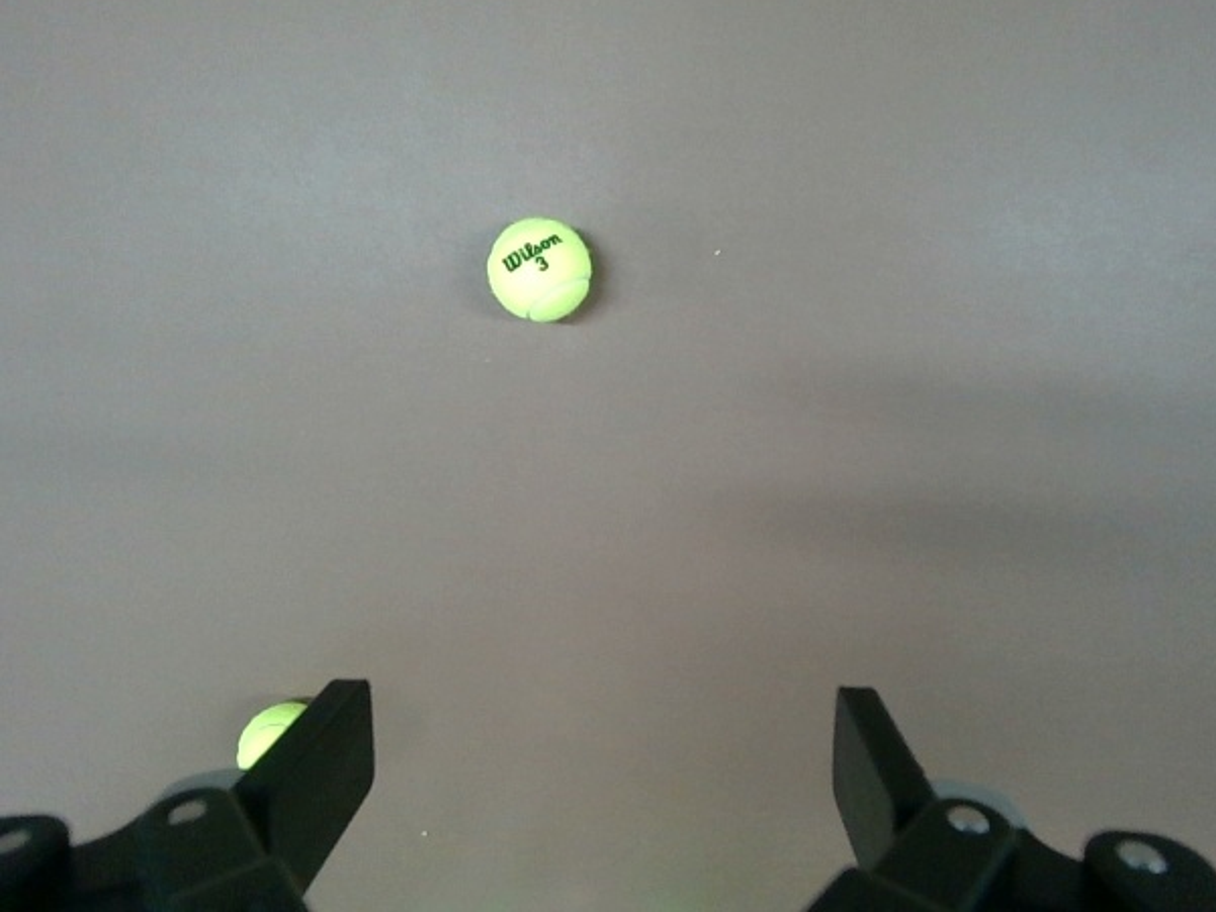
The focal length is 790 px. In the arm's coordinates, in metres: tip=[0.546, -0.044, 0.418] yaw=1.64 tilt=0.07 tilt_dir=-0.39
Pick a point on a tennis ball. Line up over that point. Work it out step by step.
Tennis ball: pixel (537, 265)
Going straight down, the gripper lands at: (658, 432)
Gap right in the picture ≈ -0.074 m
Gap up in the picture ≈ 0.118 m
Picture right, in the arm's axes = (cos(yaw), sin(yaw)) = (cos(1.64), sin(1.64)) = (-0.069, 0.998)
Picture up, in the arm's axes = (-sin(yaw), cos(yaw)) = (-0.998, -0.069)
Move = gap right × picture right + gap up × picture up = -0.074 × (-0.069, 0.998) + 0.118 × (-0.998, -0.069) = (-0.113, -0.082) m
Goal = tip + move = (0.546, -0.044) + (-0.113, -0.082) = (0.433, -0.126) m
Distance to move = √((-0.113)² + (-0.082)²) = 0.140 m
Lined up already (within 0.02 m)? 0.140 ≥ 0.02, so no
